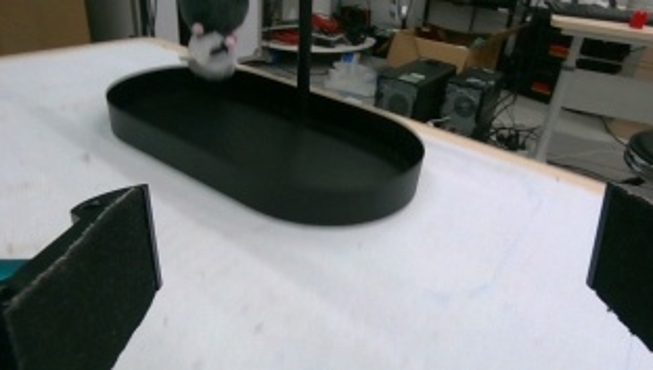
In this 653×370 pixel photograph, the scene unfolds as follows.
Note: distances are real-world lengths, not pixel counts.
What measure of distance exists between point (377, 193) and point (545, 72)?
2609mm

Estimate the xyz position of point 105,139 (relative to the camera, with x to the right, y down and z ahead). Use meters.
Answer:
(-0.185, -0.039, 0.379)

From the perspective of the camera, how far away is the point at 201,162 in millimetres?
318

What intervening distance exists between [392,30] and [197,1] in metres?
3.04

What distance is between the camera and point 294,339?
21.3cm

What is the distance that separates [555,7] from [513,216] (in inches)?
52.46

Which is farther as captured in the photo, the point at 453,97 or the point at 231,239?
the point at 453,97

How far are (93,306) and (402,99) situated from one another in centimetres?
161.7

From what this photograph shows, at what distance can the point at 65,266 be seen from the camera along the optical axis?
0.06m

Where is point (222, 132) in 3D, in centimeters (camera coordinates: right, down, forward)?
(-9.3, -4.7, 40.7)

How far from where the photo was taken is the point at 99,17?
84.97 inches

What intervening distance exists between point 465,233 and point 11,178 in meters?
0.31

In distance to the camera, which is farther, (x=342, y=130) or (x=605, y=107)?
(x=605, y=107)

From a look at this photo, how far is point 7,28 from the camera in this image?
1499mm

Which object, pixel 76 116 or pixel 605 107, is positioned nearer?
pixel 76 116

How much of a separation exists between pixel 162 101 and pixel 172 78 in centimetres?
2.7

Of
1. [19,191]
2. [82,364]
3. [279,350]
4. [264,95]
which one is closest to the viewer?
[82,364]

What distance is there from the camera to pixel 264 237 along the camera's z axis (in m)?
0.28

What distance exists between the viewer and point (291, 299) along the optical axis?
0.770ft

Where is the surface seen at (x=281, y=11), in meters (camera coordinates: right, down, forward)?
(-0.291, -1.121, 2.925)

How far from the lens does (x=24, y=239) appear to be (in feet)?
0.85

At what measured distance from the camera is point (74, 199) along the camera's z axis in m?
0.30

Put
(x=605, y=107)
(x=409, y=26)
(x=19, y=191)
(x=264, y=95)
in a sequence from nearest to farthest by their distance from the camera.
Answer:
(x=19, y=191), (x=264, y=95), (x=605, y=107), (x=409, y=26)
